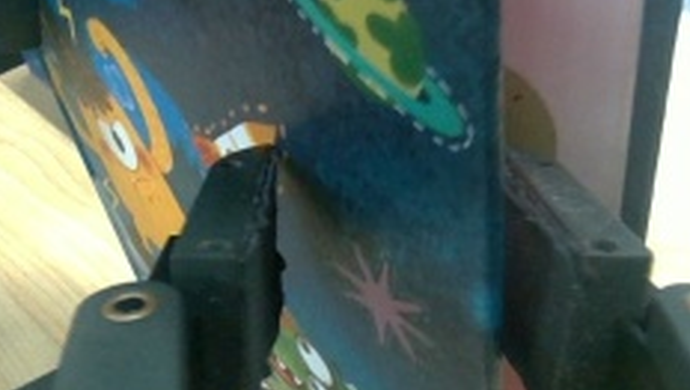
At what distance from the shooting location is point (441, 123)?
0.074 m

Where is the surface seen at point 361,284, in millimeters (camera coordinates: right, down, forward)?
(2, 13, 97)

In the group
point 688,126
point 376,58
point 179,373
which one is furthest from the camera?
point 688,126

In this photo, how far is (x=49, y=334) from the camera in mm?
310

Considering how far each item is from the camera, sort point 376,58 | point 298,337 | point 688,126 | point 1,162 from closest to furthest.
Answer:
point 376,58, point 298,337, point 688,126, point 1,162

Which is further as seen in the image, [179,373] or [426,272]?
[426,272]

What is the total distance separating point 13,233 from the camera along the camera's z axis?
38.1 centimetres

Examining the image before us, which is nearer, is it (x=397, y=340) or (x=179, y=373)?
(x=179, y=373)

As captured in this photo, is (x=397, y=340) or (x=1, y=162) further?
(x=1, y=162)

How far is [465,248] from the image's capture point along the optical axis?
0.073 meters

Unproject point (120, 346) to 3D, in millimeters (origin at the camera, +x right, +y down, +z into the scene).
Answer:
(-21, 14, 61)

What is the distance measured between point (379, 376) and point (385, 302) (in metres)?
0.020

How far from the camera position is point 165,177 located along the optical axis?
0.179 meters

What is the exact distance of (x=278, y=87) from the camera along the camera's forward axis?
8.9 cm

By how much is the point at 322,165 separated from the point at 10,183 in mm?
403

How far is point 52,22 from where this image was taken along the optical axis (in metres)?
0.195

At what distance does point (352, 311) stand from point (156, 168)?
99 millimetres

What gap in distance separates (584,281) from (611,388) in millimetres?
16

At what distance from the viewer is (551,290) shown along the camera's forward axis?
0.073 m

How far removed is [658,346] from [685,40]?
432mm

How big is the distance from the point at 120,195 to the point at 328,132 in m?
0.169

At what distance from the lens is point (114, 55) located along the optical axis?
16.2cm

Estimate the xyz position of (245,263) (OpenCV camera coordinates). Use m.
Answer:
(-0.011, 0.007, 0.070)
